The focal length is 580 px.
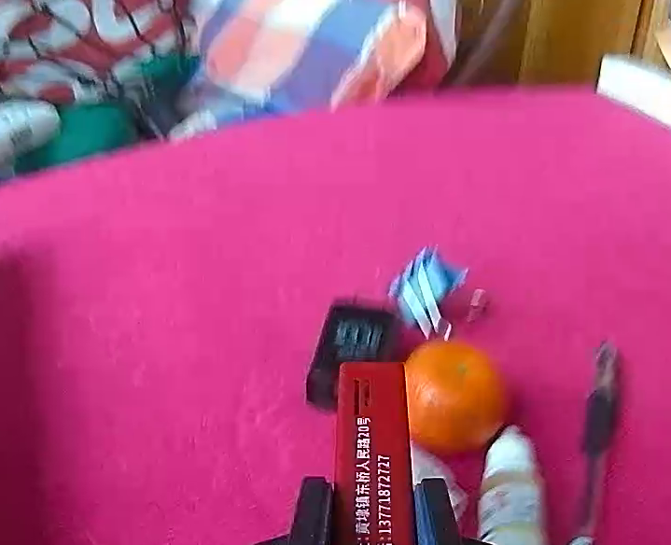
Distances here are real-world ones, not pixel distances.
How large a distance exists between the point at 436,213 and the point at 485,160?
9.3 cm

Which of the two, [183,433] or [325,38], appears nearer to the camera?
[183,433]

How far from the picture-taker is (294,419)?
20.6cm

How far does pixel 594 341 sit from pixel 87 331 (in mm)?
232

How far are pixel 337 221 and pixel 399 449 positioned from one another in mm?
219

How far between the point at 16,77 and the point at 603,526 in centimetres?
76.8

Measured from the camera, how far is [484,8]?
1.887 ft

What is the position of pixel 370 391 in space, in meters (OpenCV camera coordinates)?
(0.008, 0.027, 0.128)

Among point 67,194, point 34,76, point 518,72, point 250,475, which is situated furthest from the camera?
point 518,72

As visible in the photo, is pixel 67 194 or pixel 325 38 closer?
pixel 67 194

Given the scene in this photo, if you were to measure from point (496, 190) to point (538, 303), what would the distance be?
0.118 m

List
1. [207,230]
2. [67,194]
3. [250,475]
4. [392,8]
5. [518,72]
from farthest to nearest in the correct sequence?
[518,72], [392,8], [67,194], [207,230], [250,475]

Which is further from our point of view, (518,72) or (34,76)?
(518,72)

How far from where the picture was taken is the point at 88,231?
309 millimetres

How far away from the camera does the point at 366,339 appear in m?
0.212

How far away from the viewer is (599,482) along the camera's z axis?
7.00 inches

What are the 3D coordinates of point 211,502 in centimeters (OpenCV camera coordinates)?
(-4.2, 7.4, 17.5)

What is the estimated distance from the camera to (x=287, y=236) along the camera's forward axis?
30.8cm

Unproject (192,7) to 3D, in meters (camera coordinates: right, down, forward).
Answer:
(-0.208, -0.390, 0.758)

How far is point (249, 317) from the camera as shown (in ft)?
0.830

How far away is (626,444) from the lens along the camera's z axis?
19.6 centimetres

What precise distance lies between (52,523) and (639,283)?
30.3 centimetres

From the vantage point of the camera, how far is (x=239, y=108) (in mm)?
549
